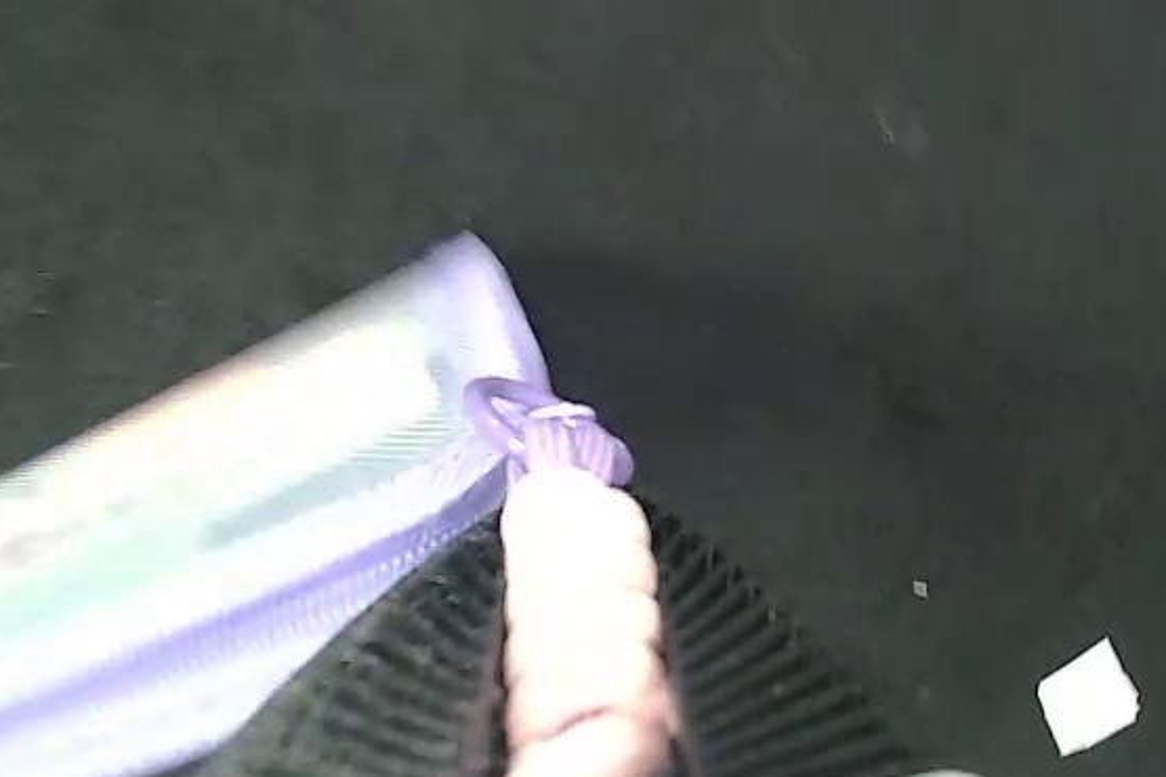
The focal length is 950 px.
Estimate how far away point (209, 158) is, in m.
0.223
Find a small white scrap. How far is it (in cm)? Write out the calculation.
Position in the image: (1089, 698)
Opposite edges: (1044, 720), (1128, 676)
Apparent size = √((1128 − 1044)² + (720 − 676)²) = 95 px
Physical size ≈ 2.6 cm
Depth = focal length × physical size / apparent size = 950 × 2.6 / 95 = 26.0 cm
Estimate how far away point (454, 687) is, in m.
0.098
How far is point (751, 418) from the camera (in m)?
0.242
